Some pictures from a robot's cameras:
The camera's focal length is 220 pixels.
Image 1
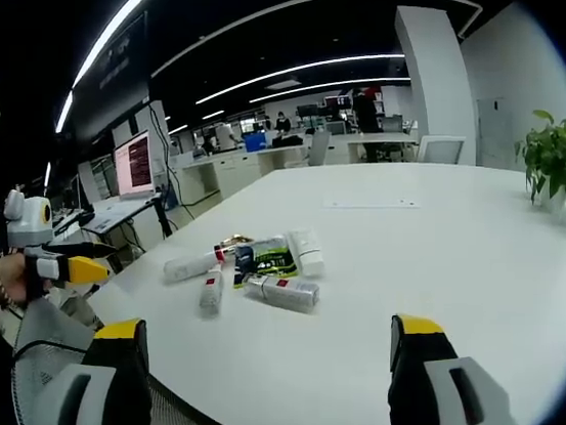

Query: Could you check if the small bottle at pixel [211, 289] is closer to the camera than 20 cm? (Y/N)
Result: N
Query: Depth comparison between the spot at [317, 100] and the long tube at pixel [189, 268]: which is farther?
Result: the spot at [317, 100]
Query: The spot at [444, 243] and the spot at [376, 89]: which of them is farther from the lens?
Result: the spot at [376, 89]
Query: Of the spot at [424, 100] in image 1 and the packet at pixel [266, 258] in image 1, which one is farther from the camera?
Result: the spot at [424, 100] in image 1
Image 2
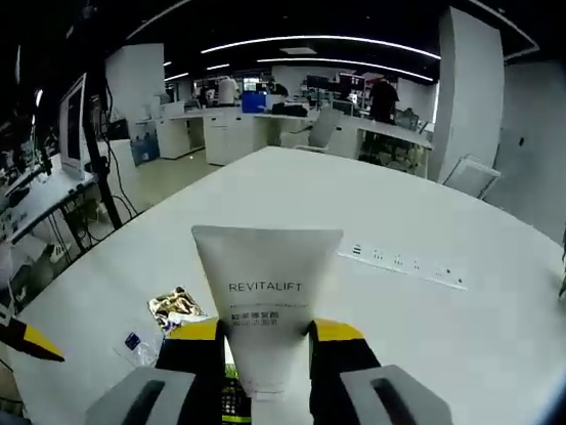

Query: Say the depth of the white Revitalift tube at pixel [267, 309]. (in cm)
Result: 8.9 cm
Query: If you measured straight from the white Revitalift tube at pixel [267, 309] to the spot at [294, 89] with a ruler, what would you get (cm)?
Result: 592.1 cm
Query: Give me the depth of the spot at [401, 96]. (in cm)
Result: 442.7 cm
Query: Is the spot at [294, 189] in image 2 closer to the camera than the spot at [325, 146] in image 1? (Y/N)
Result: Y
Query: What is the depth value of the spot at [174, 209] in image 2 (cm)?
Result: 48.9 cm
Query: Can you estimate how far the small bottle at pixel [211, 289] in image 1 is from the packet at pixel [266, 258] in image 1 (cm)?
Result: 13.6 cm
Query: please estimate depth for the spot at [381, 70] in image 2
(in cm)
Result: 421.6 cm
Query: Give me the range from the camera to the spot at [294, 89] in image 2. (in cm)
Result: 501.9 cm
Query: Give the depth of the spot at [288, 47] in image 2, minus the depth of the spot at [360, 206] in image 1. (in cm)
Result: 363.5 cm
